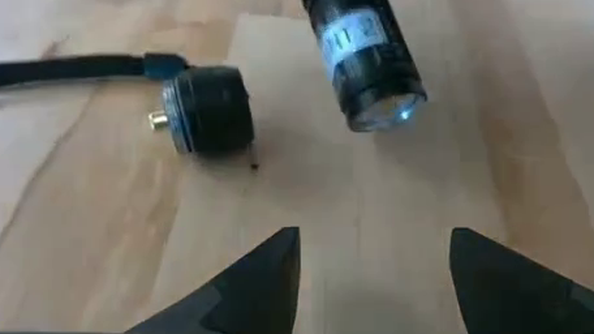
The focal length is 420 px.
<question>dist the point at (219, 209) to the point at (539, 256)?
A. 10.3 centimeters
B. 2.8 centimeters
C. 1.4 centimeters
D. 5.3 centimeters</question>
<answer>A</answer>
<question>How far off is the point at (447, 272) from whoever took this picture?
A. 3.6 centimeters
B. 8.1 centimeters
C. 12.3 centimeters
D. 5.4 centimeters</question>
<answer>C</answer>
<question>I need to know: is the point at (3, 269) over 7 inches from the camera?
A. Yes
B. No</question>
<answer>B</answer>
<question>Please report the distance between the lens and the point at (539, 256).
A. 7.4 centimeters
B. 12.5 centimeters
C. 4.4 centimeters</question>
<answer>B</answer>
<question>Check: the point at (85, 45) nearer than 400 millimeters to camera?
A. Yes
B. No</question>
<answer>A</answer>
